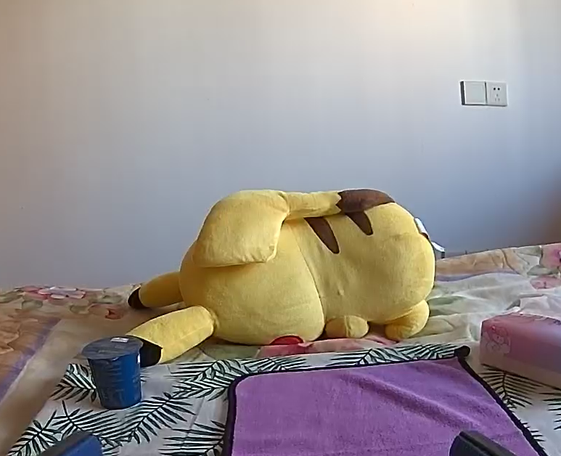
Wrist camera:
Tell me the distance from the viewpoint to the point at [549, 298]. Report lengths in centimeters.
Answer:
Its depth is about 85.2 centimeters.
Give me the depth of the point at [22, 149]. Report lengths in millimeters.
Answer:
It's 1724 millimeters away.
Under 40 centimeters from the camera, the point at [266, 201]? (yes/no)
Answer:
no
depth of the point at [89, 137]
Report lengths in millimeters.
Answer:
About 1727 millimeters from the camera.
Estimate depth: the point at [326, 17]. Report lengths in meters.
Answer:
The point at [326, 17] sits about 1.678 meters away.
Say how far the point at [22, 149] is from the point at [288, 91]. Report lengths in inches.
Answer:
roughly 36.5 inches
